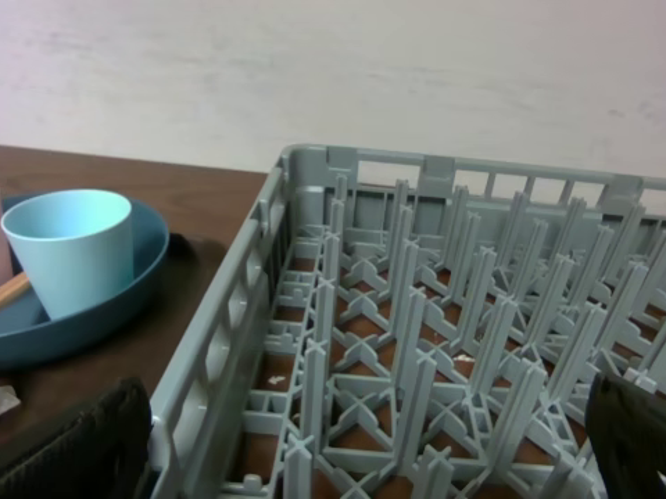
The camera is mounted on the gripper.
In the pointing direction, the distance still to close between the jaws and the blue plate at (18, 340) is 14.2 centimeters.
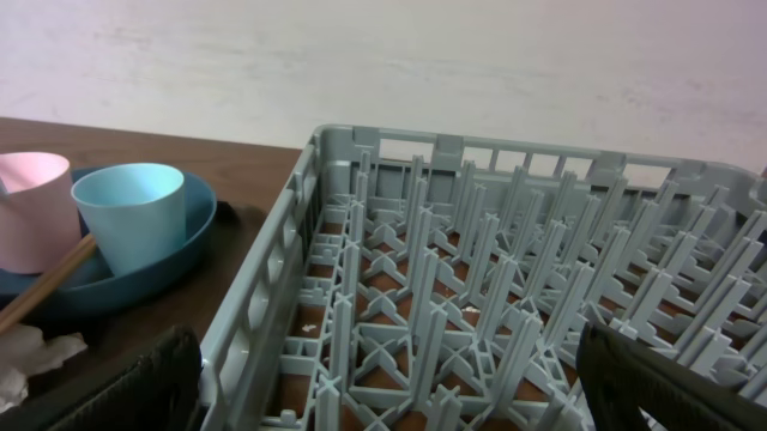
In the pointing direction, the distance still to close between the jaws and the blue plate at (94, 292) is 14.5 centimeters.
